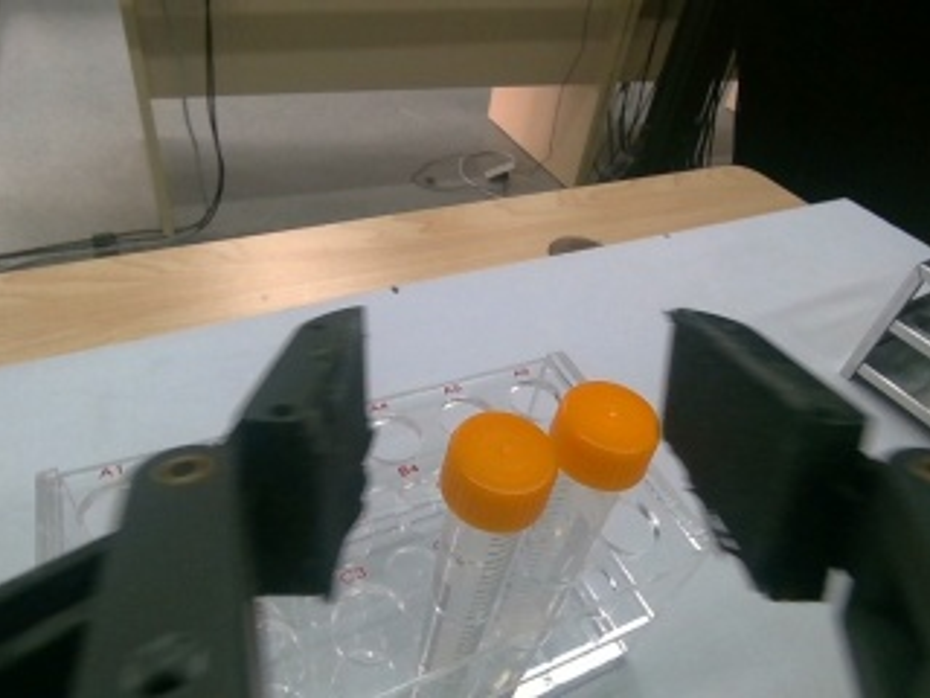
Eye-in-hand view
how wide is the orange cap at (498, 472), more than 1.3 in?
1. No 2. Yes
1
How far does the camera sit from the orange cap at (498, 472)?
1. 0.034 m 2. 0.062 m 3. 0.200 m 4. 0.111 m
4
